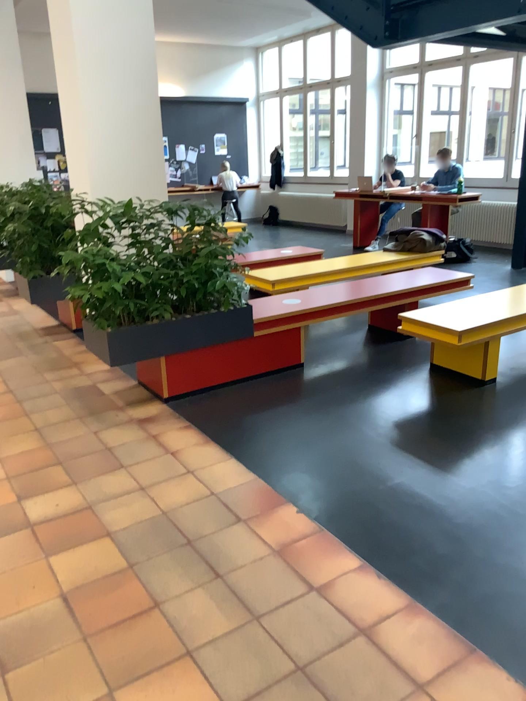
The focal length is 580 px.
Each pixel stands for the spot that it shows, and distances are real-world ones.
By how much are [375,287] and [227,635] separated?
3.24 meters

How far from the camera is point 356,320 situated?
456cm

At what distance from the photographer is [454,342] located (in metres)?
3.69

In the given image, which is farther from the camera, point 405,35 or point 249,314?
point 249,314

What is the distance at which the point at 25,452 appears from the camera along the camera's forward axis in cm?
311

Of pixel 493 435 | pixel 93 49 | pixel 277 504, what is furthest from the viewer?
pixel 93 49

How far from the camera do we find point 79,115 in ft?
12.9

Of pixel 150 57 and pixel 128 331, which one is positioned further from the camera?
pixel 150 57

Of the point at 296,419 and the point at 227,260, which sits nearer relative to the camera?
the point at 296,419

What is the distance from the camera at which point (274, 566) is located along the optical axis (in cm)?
217

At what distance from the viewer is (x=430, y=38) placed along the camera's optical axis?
343 cm

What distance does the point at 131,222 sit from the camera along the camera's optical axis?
353 centimetres

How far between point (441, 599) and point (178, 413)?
1.93 m

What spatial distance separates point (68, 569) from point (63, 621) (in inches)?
10.6

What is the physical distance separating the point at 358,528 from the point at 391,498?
0.28 metres

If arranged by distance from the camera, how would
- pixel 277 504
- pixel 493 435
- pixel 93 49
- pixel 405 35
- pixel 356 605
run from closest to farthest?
pixel 356 605, pixel 277 504, pixel 493 435, pixel 405 35, pixel 93 49

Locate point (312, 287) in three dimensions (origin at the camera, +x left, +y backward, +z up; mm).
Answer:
(-396, -4570, 434)

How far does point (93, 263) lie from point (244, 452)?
56.7 inches

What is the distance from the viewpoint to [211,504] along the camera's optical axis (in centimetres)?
258

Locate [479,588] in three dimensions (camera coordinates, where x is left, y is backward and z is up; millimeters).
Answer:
(-766, -2049, -866)

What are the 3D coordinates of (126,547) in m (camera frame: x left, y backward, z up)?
(0.54, -2.30, -0.81)

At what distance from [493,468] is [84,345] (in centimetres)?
326

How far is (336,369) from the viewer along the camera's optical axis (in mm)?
4164
